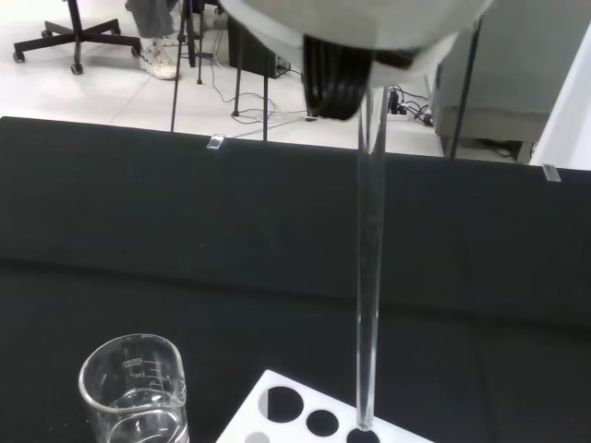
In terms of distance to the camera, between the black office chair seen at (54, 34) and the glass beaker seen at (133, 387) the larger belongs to the black office chair.
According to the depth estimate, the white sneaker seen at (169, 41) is 115 inches from the camera.
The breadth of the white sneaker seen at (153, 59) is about 6 inches.
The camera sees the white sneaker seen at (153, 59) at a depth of 113 inches.
